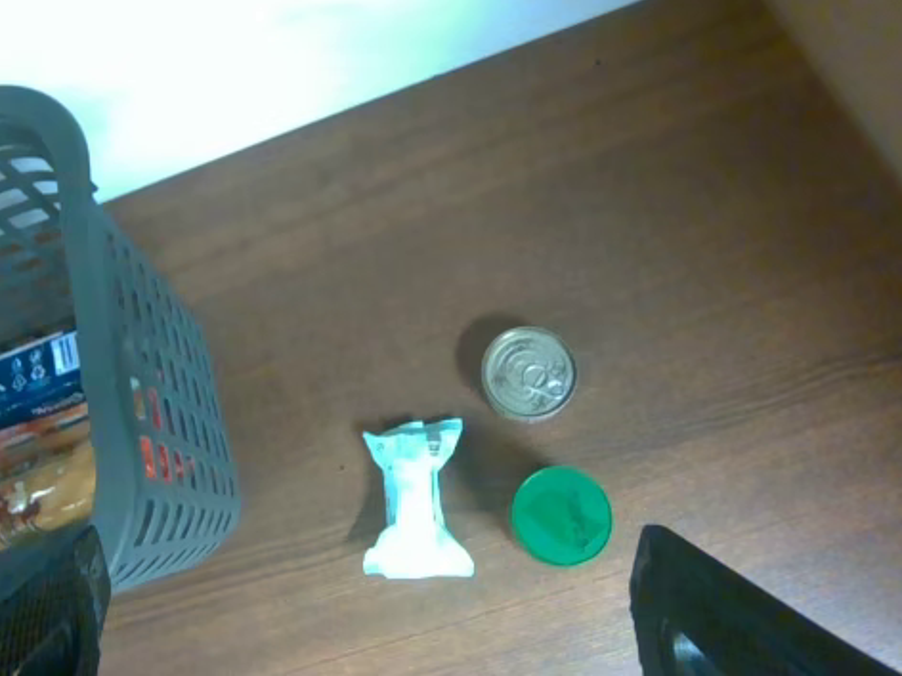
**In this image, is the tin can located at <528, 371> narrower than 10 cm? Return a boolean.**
true

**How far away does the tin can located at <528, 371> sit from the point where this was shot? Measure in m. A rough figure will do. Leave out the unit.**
0.50

